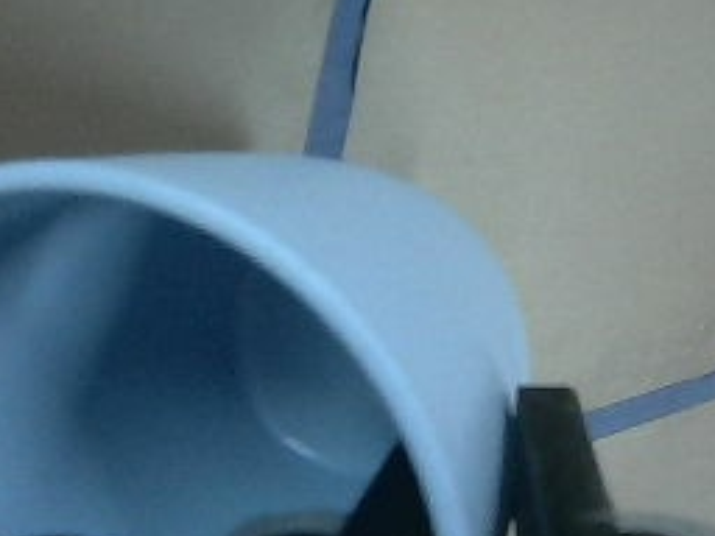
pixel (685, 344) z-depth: 37.2 centimeters
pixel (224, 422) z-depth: 23.4 centimeters
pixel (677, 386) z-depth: 37.7 centimeters
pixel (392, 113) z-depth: 24.9 centimeters
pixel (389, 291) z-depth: 14.5 centimeters
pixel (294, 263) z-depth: 13.3 centimeters
